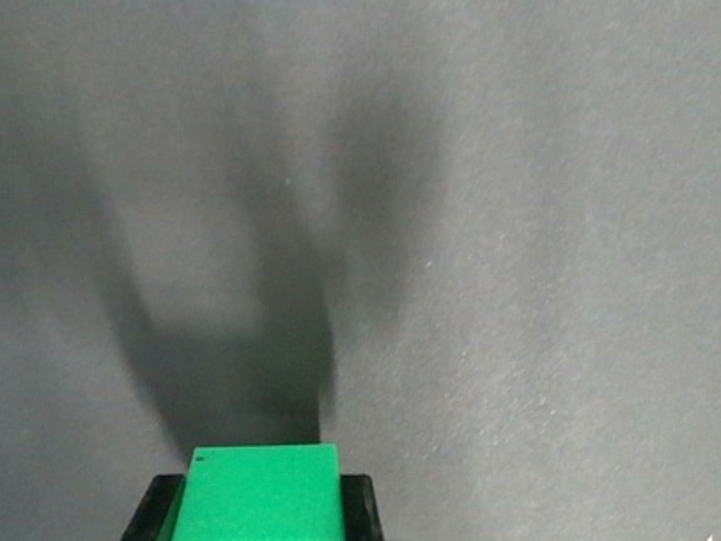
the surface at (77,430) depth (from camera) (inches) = 7
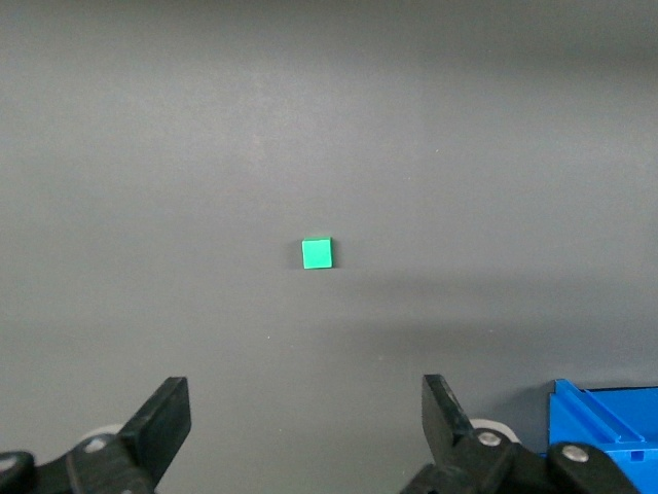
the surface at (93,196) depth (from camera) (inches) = 21
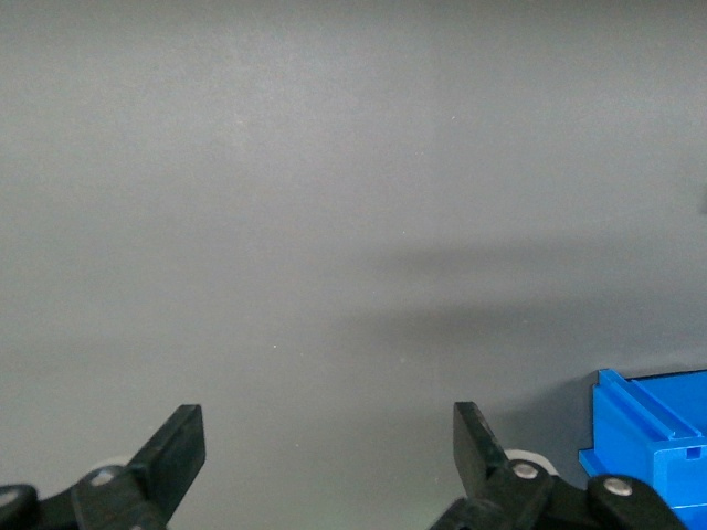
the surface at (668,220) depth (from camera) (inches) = 19
